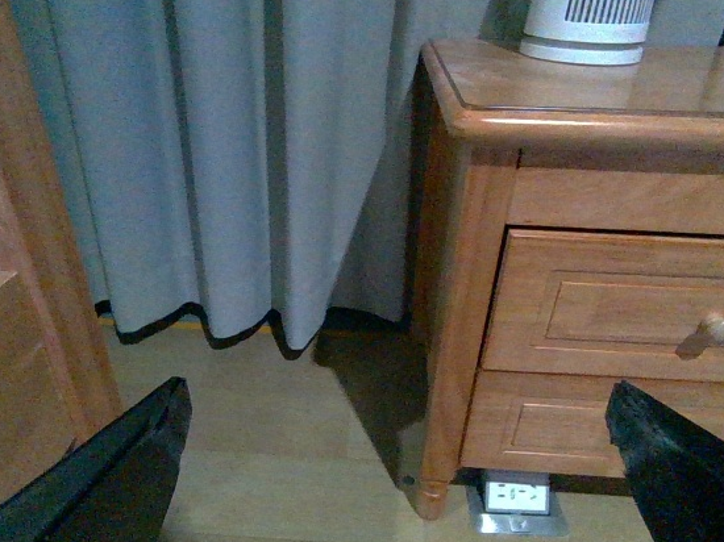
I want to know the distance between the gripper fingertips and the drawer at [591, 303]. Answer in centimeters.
40.5 centimeters

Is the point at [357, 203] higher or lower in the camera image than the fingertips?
higher

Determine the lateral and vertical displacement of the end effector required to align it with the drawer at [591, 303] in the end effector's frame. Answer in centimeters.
20.1 centimeters right, 16.7 centimeters down

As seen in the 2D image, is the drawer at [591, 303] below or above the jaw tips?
above

